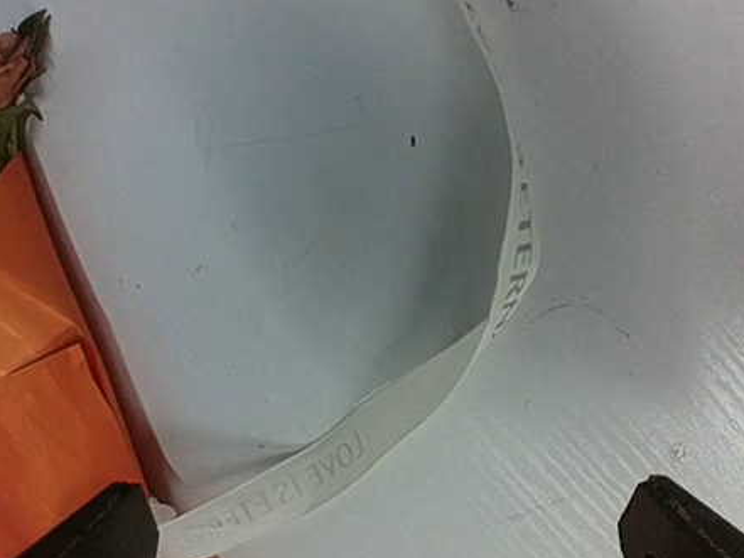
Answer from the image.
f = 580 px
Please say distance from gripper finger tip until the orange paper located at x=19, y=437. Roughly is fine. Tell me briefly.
I estimate 25 cm.
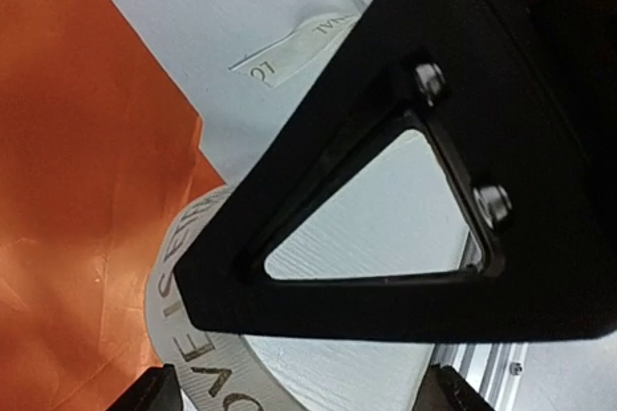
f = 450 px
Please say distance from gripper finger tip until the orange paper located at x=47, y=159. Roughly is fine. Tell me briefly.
I estimate 13 cm.
